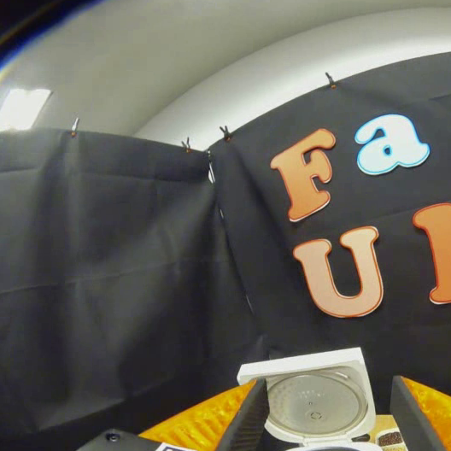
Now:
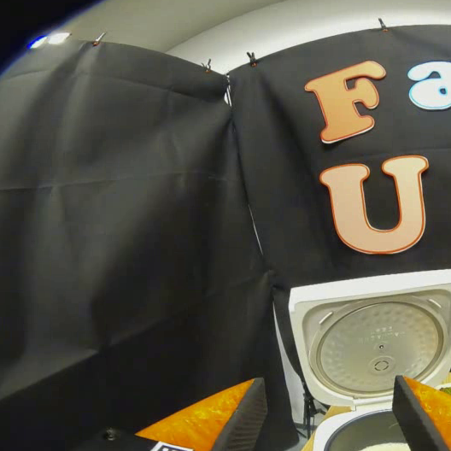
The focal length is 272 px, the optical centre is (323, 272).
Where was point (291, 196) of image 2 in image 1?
[274, 268]
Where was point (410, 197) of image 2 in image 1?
[367, 266]
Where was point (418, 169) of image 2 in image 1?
[370, 239]
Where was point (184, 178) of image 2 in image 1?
[181, 264]
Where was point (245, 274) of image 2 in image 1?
[244, 337]
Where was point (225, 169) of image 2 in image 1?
[216, 248]
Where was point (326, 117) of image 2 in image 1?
[290, 195]
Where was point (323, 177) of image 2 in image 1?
[295, 253]
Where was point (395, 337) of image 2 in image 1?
[320, 398]
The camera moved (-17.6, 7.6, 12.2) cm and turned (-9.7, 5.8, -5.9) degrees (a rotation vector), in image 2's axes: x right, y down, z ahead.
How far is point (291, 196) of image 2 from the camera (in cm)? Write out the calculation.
In image 1: (274, 268)
Lens distortion: too large to triangulate
Depth by eye ≈ 90.9 cm
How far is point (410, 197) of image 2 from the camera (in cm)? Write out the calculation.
In image 1: (367, 266)
Lens distortion: too large to triangulate
Depth by eye ≈ 69.7 cm
